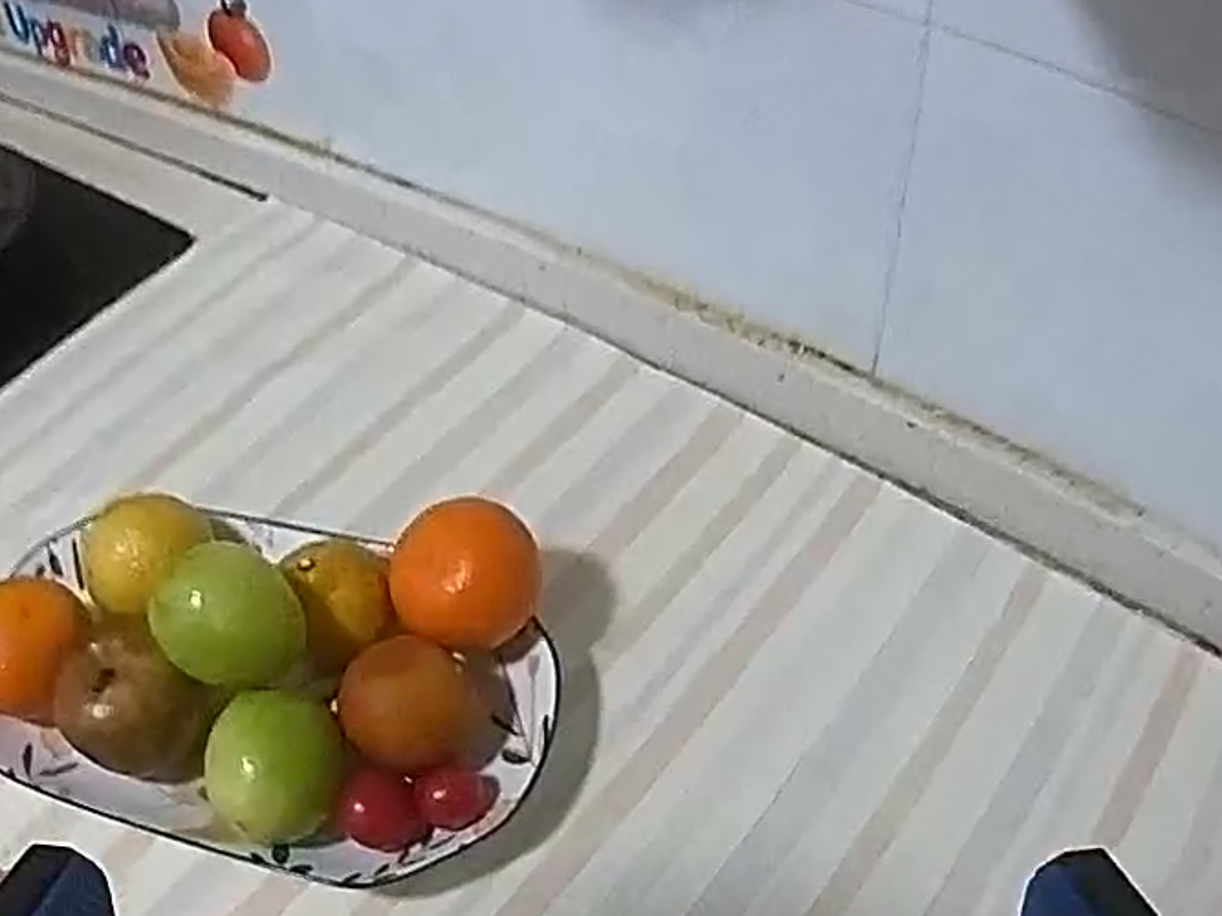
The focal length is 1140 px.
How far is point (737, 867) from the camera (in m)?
0.43
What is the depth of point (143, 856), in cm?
44.3
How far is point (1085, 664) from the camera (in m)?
0.48
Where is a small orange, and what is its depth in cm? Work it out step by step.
Location: (462, 570)
Endpoints: (389, 575), (539, 575)
Apparent span = 539 - 389 = 150 px
True span: about 6.0 cm
Distance from the camera = focal length * true span / apparent span = 1140 * 6.0 / 150 = 45.6 cm
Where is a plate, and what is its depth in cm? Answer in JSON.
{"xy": [24, 752], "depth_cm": 45.5}
